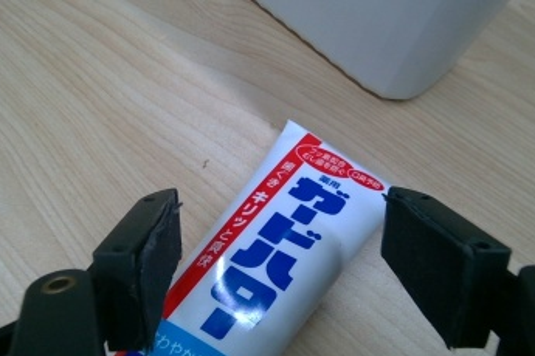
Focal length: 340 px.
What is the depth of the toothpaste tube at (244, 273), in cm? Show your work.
True size ≈ 4.4 cm
Endpoints: (201, 242), (306, 319)
Apparent size = √((306 − 201)² + (319 − 242)²) = 130 px
Distance = focal length × true size ÷ apparent size = 340 × 4.4 ÷ 130 = 11.5 cm
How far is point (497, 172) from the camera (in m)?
0.16
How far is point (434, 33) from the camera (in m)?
0.13
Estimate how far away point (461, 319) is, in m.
0.07
